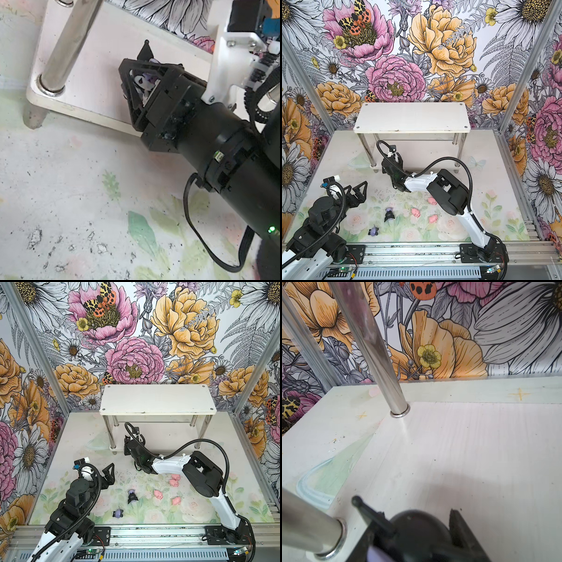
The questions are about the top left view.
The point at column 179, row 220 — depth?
Approximately 38.7 cm
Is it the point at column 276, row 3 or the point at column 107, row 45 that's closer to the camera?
The point at column 107, row 45
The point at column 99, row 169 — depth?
Approximately 35.4 cm
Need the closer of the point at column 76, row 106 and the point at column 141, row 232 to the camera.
The point at column 76, row 106
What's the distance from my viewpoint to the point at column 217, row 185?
Approximately 23.2 cm
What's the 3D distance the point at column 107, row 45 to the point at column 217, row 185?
Approximately 23.7 cm
